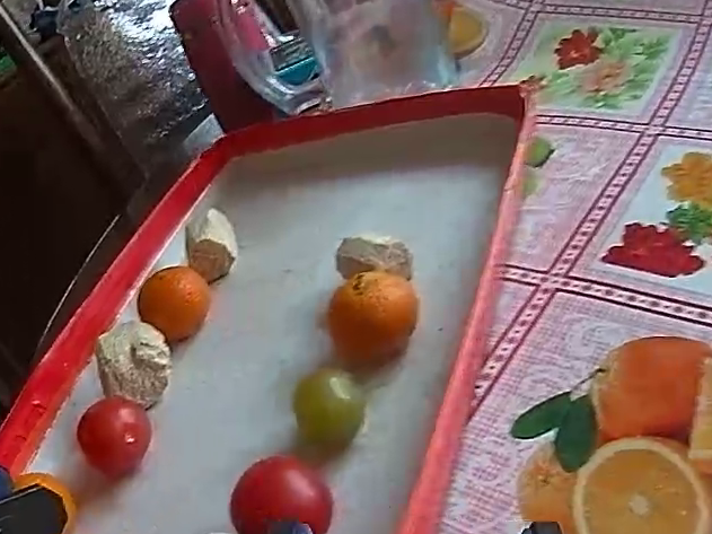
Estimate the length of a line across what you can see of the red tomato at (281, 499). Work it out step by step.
Actual span ~ 3.2 cm
Endpoints: (230, 507), (330, 493)
Apparent span = sqrt((330 - 230)**2 + (507 - 493)**2) = 101 px
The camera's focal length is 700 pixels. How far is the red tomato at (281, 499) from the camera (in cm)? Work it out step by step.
Depth = focal length * actual span / apparent span = 700 * 3.2 / 101 = 22.2 cm
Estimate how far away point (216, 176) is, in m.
0.416
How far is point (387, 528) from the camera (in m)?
0.218
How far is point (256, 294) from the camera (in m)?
0.333
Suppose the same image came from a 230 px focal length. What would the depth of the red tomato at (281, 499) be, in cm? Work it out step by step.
Depth = focal length * actual span / apparent span = 230 * 3.2 / 101 = 7.3 cm
